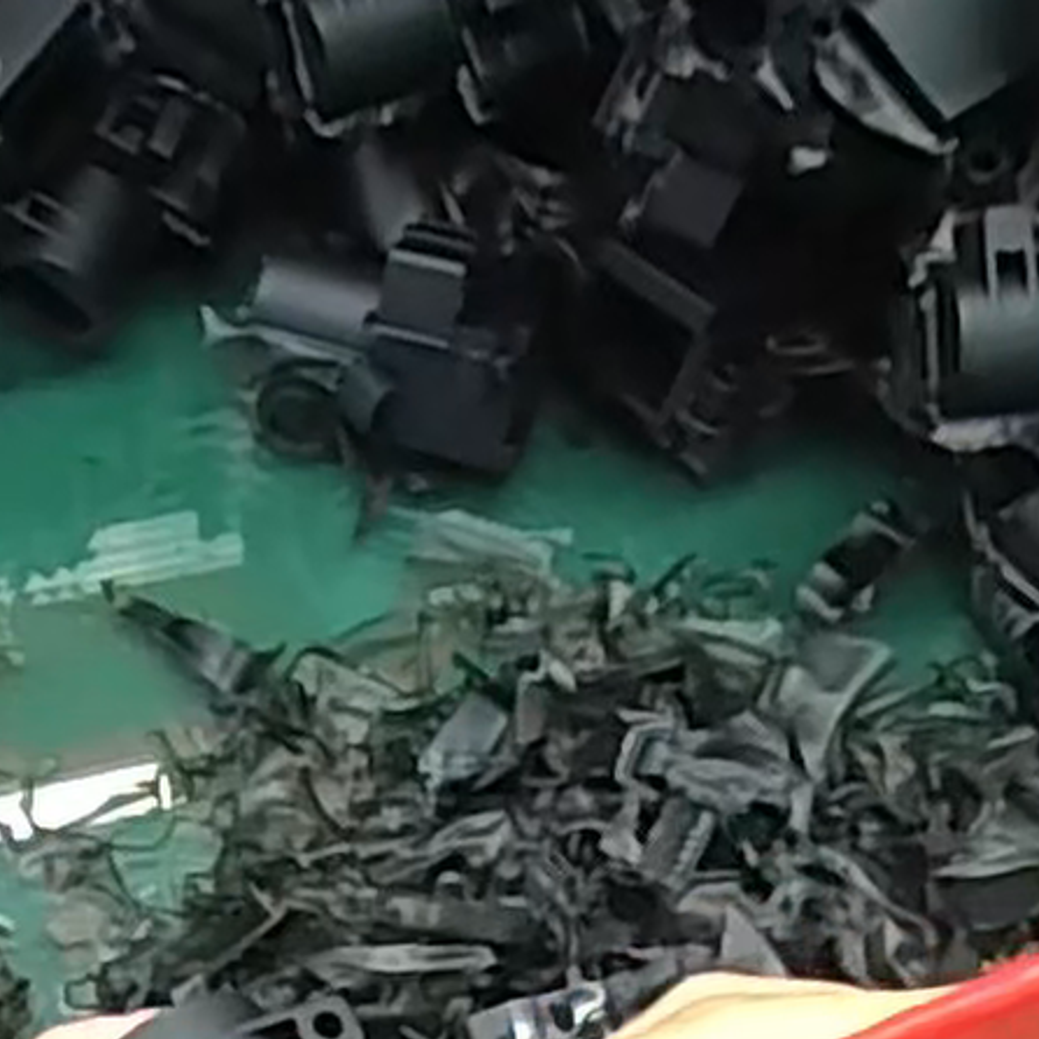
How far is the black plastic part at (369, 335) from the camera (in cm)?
40.6
